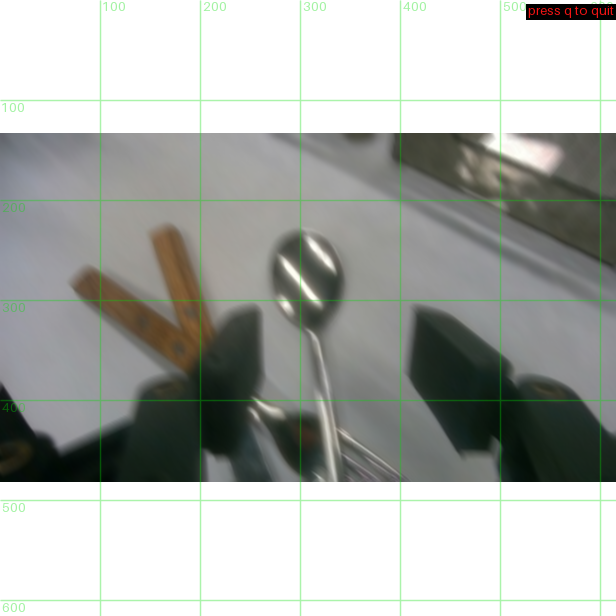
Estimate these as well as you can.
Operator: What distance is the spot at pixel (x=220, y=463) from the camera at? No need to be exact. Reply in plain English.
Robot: Somewhere near 14 cm.
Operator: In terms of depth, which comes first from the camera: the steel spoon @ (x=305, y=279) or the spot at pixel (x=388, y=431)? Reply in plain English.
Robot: The spot at pixel (x=388, y=431) sits closer.
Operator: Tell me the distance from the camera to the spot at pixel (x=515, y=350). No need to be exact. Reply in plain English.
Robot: It's about 14 cm away.
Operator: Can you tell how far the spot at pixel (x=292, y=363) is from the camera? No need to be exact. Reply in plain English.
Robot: Its depth is about 15 cm.
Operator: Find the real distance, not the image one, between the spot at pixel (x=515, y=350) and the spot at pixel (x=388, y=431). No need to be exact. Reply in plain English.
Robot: Approximately 7 cm.
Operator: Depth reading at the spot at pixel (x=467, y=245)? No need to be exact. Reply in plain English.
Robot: Looks like 17 cm.
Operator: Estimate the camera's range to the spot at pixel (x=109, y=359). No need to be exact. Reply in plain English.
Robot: That's 16 cm.
